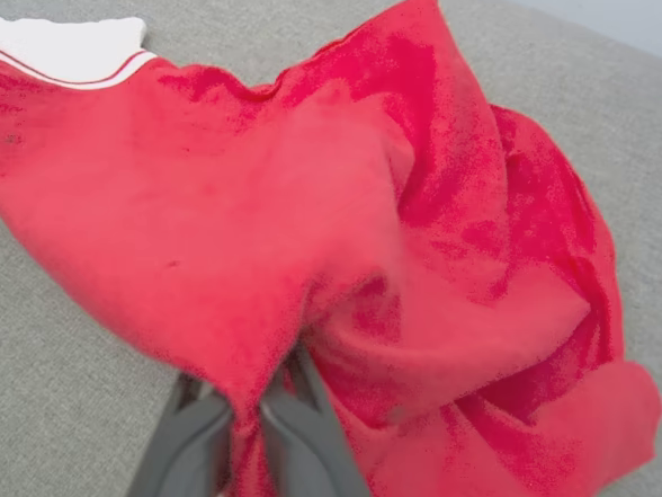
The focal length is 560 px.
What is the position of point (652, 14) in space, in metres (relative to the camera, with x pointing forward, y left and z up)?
(0.560, -0.289, 0.212)

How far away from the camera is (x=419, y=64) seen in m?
0.29

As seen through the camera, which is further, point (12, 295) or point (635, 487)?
point (12, 295)

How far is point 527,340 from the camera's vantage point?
0.23m

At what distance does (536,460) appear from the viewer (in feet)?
0.69

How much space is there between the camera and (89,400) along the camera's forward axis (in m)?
0.23

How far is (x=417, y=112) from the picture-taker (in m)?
0.29

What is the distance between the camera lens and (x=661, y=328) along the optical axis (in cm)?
26.7

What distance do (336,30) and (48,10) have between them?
203mm

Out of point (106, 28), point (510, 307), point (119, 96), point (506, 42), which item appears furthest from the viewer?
point (506, 42)

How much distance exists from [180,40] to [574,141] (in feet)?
0.81

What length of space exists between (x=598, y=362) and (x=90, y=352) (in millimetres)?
225

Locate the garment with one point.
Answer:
(312, 233)

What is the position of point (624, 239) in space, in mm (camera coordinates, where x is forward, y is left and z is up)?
(293, -141, 4)

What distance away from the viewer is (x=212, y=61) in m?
0.35

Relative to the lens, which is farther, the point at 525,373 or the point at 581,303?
the point at 581,303

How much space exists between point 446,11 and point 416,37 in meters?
0.13

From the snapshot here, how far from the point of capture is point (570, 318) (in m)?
0.25
